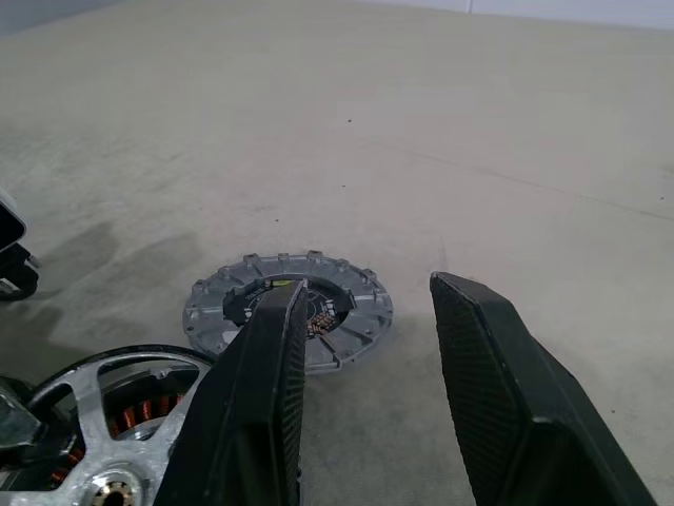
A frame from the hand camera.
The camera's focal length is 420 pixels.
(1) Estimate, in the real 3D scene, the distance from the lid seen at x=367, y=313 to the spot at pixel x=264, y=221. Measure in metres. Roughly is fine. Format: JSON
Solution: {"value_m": 0.11}
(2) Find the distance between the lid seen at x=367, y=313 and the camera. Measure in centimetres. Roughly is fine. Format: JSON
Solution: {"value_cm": 17}
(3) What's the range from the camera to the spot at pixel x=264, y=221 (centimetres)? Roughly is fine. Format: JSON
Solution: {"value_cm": 25}
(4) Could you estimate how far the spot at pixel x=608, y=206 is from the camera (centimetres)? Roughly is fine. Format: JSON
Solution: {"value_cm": 25}
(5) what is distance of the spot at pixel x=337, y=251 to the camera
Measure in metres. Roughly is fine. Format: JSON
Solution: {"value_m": 0.23}
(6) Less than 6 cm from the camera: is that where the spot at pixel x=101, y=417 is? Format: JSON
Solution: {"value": false}
